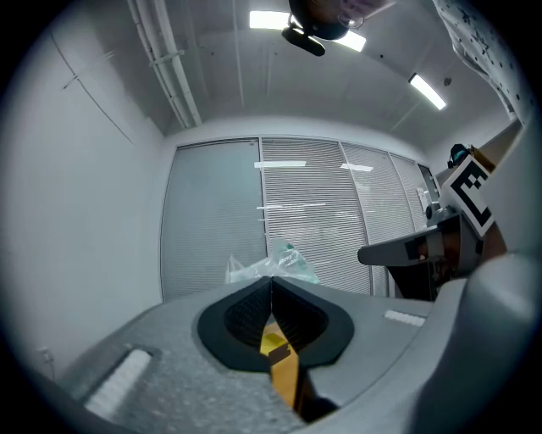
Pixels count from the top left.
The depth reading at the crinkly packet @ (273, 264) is 0.4 feet.
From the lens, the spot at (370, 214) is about 4.4 feet away.
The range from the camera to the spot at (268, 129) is 5.1 feet.
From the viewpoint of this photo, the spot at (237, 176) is 4.4 feet away.
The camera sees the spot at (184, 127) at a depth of 4.7 feet.
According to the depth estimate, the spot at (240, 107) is 5.4 feet from the camera.
